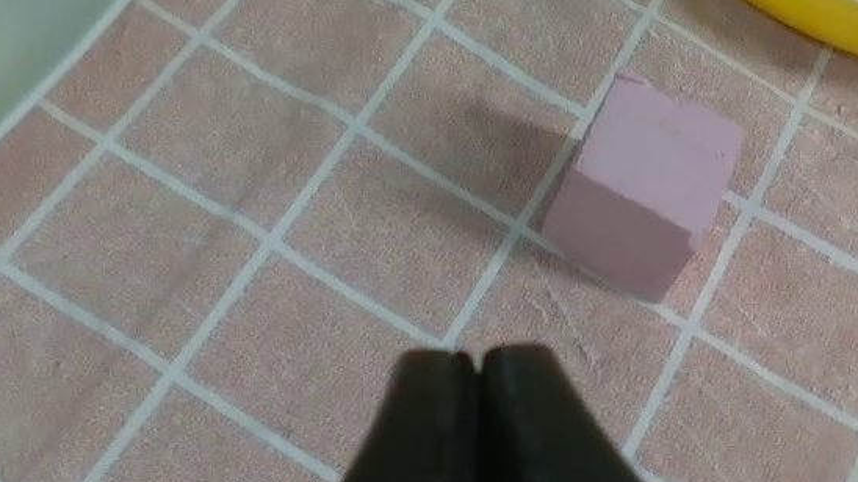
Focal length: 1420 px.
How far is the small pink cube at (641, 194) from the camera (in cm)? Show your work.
Physical size ≈ 4.8 cm
Opposite edges: (599, 279), (688, 103)
Size in pixels = sqrt((688 - 599)^2 + (279 - 103)^2) = 197 px
Distance = focal length * physical size / size in pixels = 1420 * 4.8 / 197 = 34.6 cm
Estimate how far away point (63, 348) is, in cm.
31.4
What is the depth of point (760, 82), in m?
0.39
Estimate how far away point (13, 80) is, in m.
0.34
